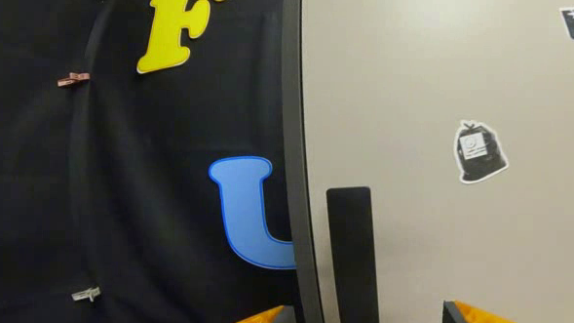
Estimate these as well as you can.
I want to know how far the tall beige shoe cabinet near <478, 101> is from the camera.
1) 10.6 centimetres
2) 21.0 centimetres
2) 21.0 centimetres

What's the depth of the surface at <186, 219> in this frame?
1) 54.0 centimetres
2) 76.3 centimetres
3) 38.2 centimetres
2) 76.3 centimetres

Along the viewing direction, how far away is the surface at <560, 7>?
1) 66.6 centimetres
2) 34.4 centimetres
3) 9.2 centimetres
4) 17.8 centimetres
4) 17.8 centimetres

